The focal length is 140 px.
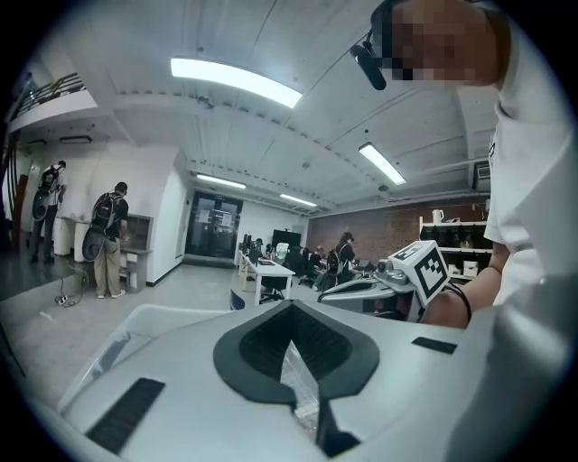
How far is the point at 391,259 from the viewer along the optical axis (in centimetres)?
19.5

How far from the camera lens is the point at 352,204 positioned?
4.165 meters

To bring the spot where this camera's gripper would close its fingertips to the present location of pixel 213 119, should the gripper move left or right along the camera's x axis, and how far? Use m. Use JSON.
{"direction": "left", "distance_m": 1.153}

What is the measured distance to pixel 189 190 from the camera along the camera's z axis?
3.709 m

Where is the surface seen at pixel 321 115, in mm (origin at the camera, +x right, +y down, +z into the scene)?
(430, -1534, 1438)

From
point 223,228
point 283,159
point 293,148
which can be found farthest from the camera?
point 223,228

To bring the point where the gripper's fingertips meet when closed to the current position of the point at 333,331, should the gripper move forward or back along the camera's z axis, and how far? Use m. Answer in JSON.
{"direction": "back", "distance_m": 0.044}

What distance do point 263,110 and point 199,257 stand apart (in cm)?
495.0

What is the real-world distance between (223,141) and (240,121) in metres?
0.681

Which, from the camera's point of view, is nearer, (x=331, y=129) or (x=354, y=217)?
(x=331, y=129)

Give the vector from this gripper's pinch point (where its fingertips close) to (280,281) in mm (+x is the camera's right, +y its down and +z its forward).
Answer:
(-145, 816, 2206)

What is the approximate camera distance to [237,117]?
1.584m

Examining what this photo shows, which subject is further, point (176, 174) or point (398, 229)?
point (398, 229)

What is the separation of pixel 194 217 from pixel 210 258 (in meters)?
1.626

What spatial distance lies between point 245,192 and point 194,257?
302.3 centimetres

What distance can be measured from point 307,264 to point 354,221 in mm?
1992

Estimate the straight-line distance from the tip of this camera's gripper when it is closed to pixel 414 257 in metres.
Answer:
0.170

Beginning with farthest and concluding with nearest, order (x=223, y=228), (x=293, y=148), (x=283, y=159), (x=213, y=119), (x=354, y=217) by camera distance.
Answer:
(x=223, y=228)
(x=354, y=217)
(x=283, y=159)
(x=293, y=148)
(x=213, y=119)

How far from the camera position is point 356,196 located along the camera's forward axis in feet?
12.575

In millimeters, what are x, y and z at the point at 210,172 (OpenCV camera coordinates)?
(-1977, -1516, 3062)

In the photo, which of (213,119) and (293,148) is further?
(293,148)

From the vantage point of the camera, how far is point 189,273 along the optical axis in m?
3.237

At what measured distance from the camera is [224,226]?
4.867 metres

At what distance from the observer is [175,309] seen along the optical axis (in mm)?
342

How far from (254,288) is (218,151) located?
326.6 centimetres

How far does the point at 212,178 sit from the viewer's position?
281.0 centimetres

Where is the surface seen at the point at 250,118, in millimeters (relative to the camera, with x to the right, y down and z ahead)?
(-545, -1650, 1610)
